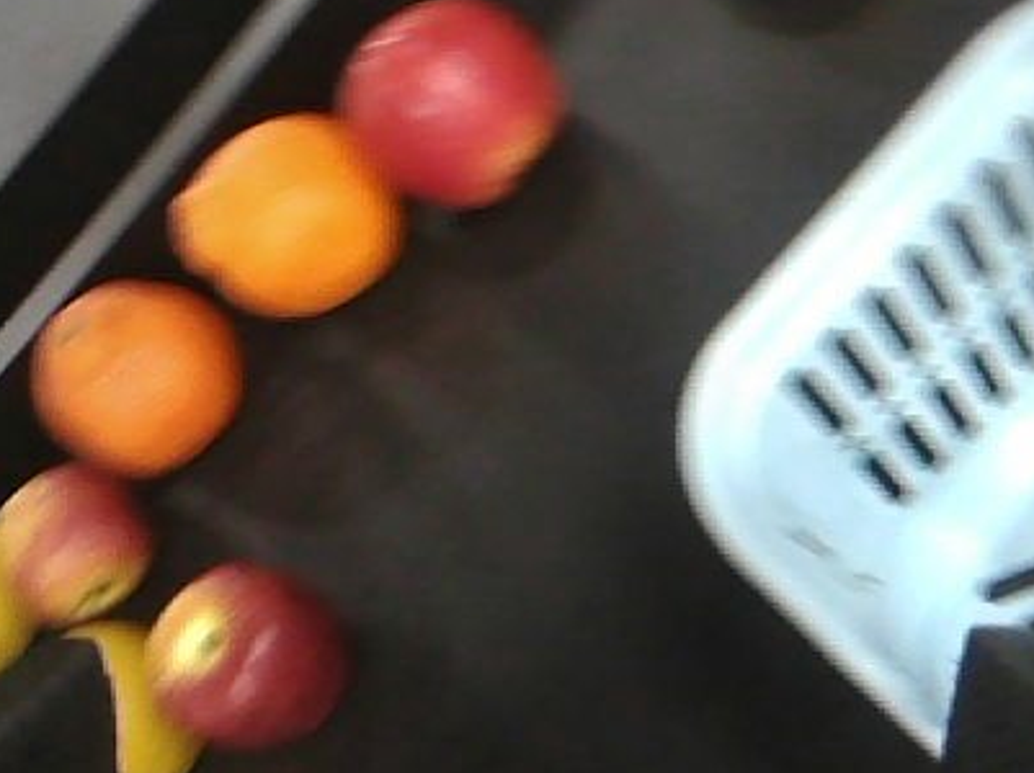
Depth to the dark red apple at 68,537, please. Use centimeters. 59.1 centimeters
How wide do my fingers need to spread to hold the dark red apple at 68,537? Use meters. 0.066 meters
